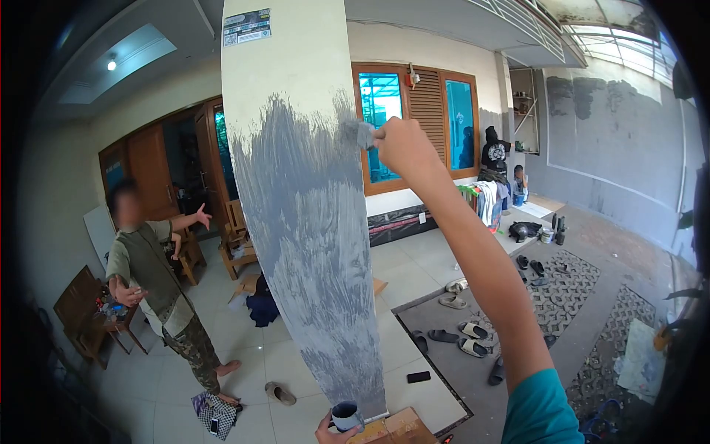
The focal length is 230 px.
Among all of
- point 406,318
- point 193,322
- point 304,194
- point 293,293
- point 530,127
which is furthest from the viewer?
point 530,127

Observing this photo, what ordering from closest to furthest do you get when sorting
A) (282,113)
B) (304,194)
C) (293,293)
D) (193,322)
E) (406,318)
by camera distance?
(282,113)
(304,194)
(293,293)
(193,322)
(406,318)

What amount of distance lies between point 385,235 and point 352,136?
8.005 feet

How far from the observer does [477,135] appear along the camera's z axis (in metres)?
2.90

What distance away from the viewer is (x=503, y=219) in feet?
10.05

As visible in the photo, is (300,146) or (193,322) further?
(193,322)

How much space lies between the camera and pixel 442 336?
5.167 feet

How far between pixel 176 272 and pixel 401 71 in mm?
3533

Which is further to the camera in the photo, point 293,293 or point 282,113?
point 293,293

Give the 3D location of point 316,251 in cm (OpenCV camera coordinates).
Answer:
(-10.6, 6.8, 48.9)

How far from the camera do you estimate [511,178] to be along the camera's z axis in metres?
3.36

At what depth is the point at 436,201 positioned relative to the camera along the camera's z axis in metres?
0.25

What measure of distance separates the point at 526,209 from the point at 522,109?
2122 millimetres

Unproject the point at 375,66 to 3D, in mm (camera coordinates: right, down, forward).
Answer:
(119, -1749, 2165)

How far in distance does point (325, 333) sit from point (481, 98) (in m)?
3.45

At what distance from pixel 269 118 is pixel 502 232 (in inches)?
128.80

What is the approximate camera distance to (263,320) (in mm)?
1756

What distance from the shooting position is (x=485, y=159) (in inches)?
111.11

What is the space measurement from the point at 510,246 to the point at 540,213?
5.161 ft

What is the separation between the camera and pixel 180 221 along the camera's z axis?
1121 millimetres

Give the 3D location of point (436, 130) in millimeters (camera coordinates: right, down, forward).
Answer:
(926, -1155, 2683)

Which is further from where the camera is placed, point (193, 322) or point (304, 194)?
point (193, 322)

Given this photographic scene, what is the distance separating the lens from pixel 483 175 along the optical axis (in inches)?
100.86
